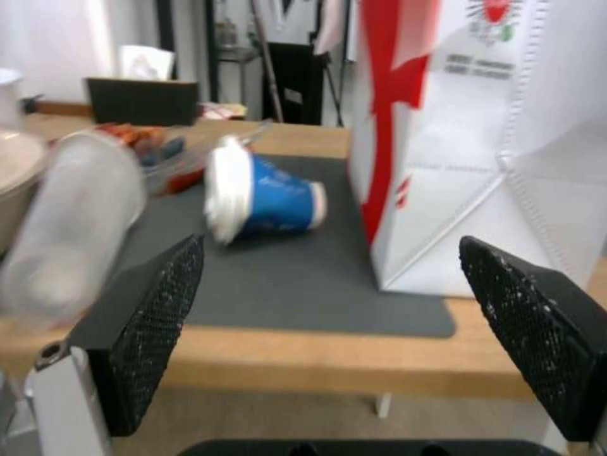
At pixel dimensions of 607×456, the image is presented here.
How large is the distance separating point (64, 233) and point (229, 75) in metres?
1.73

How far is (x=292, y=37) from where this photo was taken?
2.62m

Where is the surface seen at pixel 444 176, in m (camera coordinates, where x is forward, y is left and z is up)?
(0.267, -0.122, 0.035)

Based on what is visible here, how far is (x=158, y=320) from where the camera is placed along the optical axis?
0.09 meters

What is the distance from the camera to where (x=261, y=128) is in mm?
776

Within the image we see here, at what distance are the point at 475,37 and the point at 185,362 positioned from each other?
0.29 m

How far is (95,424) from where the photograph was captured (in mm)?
62

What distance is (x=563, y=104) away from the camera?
0.808 feet

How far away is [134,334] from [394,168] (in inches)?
9.61

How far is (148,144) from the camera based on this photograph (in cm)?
53.3

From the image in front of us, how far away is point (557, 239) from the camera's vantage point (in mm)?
279

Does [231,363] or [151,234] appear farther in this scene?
[151,234]

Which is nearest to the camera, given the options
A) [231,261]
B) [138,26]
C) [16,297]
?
[16,297]

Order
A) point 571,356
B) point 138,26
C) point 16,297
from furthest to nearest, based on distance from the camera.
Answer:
point 138,26, point 16,297, point 571,356

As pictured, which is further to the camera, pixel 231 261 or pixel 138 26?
pixel 138 26

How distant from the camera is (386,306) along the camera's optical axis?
0.30 m

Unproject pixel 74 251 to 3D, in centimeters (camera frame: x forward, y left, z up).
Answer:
(24.6, 18.4, -1.3)

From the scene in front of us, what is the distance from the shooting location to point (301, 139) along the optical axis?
28.71 inches

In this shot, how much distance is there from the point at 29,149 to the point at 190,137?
34.1 centimetres

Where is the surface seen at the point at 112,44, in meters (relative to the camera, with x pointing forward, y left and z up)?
(0.779, 0.487, 0.356)

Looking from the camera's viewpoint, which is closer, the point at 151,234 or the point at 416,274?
the point at 416,274

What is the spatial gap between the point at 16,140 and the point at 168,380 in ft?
1.02

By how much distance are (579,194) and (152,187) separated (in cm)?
49.7
